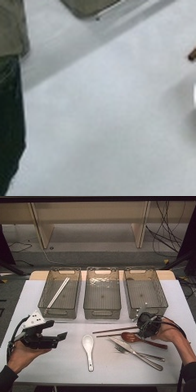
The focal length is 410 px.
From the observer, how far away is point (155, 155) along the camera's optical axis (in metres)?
0.231

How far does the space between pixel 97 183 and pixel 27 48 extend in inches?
3.74

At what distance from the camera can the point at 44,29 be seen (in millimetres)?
277

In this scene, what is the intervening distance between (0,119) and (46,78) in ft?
0.556

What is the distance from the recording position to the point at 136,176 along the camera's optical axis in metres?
0.224

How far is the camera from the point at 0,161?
3.52 inches

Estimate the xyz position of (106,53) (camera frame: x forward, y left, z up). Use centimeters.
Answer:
(26.7, -0.6, 2.9)

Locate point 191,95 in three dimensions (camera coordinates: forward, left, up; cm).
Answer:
(25.1, -5.8, 0.2)

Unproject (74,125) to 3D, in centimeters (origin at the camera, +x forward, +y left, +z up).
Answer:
(24.0, 1.3, -1.5)

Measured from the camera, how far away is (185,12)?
0.945 ft

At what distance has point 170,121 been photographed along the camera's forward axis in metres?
0.242

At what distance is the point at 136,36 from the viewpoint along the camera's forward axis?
0.904ft

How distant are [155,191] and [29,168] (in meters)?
0.068

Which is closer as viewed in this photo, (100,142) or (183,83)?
(100,142)

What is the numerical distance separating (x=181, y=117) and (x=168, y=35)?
6.4 centimetres

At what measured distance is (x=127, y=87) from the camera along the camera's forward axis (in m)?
0.253

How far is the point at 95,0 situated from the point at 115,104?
0.240ft

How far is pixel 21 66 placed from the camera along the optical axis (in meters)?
0.261

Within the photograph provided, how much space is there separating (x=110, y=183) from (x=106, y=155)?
16 millimetres
